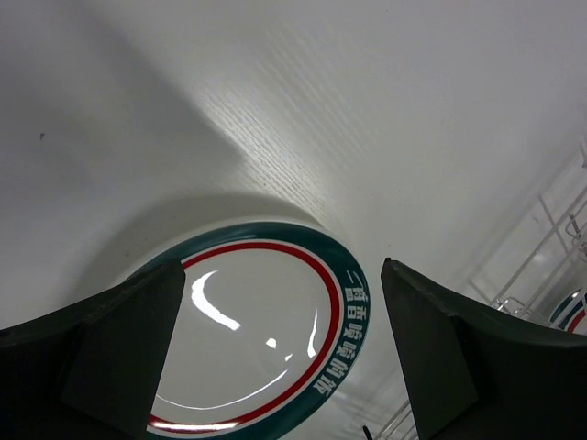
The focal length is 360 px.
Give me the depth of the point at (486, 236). About 336 mm.
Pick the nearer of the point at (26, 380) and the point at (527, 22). The point at (26, 380).
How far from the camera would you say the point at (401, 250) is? About 291 mm.
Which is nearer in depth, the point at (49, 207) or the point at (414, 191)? The point at (49, 207).
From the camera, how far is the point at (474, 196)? About 304 mm.
